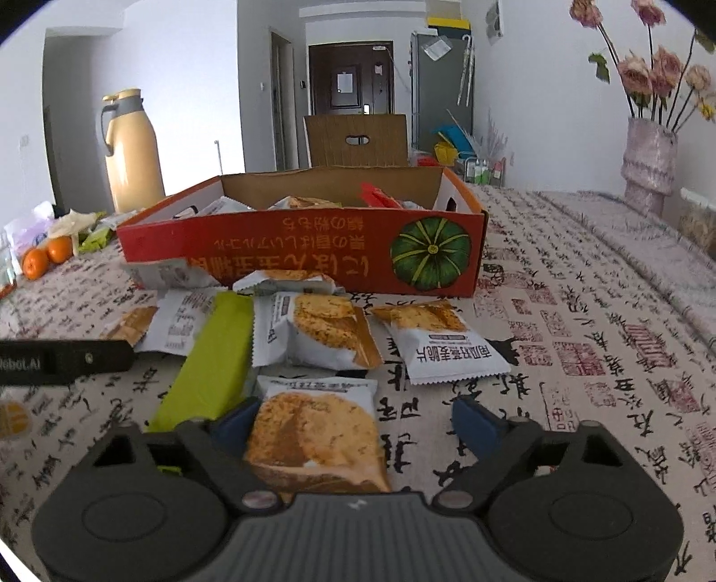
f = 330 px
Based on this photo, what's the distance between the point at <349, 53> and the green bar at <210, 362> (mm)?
4960 millimetres.
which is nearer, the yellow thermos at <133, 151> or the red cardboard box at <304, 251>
The red cardboard box.
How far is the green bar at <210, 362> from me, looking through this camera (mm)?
162 millimetres.
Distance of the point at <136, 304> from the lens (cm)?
26.0 centimetres.
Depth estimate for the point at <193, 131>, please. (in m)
2.297 metres.
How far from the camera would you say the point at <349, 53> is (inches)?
135.6 inches.
